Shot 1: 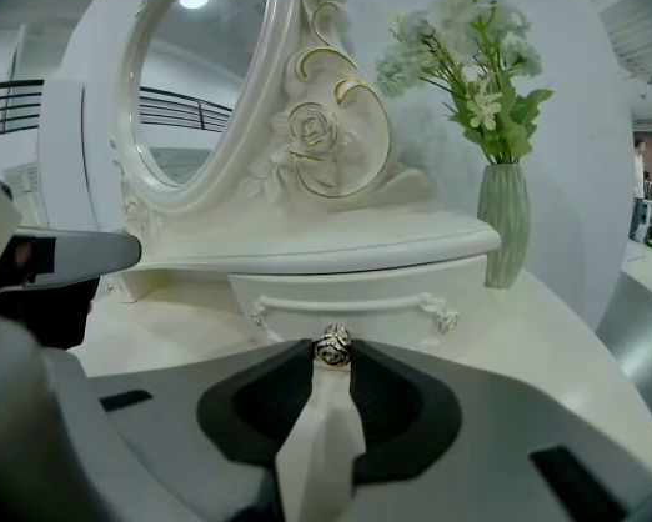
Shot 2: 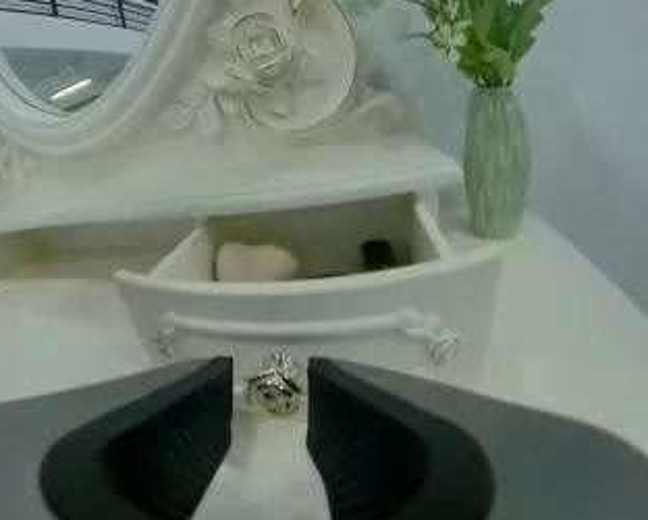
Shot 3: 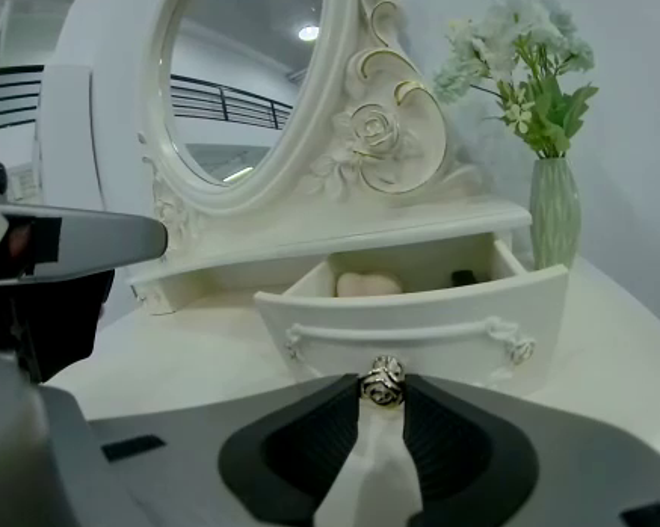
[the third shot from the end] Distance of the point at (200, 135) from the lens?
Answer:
3.129 metres.
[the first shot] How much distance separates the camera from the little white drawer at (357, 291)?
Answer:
0.101 metres.
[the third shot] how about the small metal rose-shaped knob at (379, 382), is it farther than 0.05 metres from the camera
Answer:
Yes.
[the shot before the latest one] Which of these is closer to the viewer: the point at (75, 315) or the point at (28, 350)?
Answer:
The point at (28, 350).
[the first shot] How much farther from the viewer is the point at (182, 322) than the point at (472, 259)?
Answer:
0.139 metres.
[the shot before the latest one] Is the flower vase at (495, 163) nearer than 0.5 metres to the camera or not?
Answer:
Yes.
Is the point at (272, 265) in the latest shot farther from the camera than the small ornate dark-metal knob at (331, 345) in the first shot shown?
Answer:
Yes.
